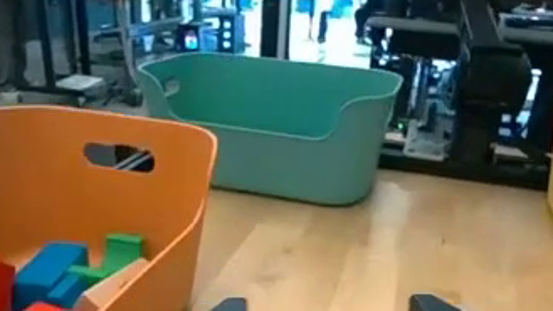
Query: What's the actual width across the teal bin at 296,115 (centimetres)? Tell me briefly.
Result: I'd put it at 23.5 centimeters.
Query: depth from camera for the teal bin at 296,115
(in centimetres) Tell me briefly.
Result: Close to 69.7 centimeters.
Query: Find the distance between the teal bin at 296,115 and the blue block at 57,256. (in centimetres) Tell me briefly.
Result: About 39.9 centimeters apart.
